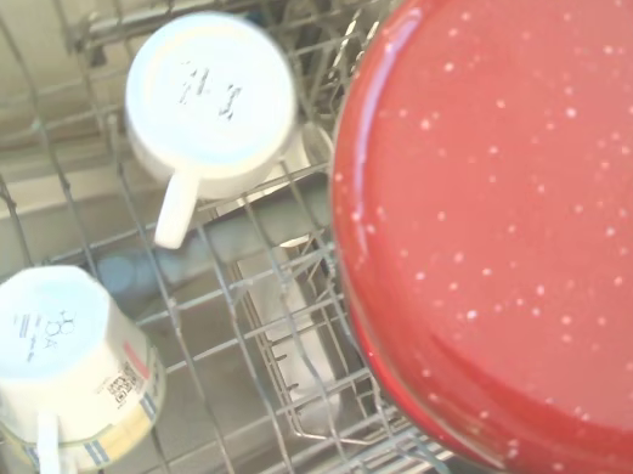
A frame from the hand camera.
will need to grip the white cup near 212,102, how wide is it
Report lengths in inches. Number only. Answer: 3.5
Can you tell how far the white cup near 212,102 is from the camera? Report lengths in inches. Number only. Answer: 15.5
